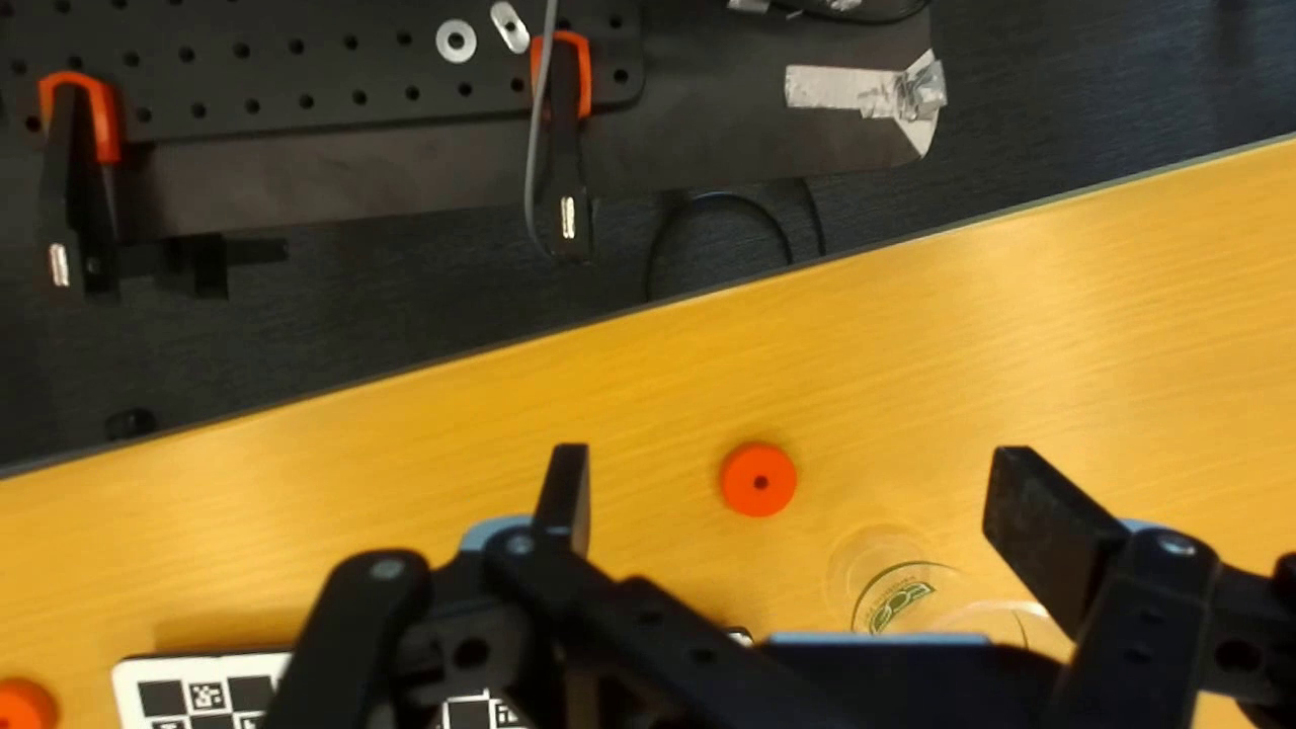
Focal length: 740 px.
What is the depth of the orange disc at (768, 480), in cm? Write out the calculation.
Physical size: about 3.7 cm
Edges: (721, 480), (796, 480)
Size in the image = 796 - 721 = 75 px
Distance = focal length * physical size / size in the image = 740 * 3.7 / 75 = 36.5 cm
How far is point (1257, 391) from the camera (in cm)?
37.8
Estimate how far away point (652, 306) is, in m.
0.362
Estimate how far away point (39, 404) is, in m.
1.365
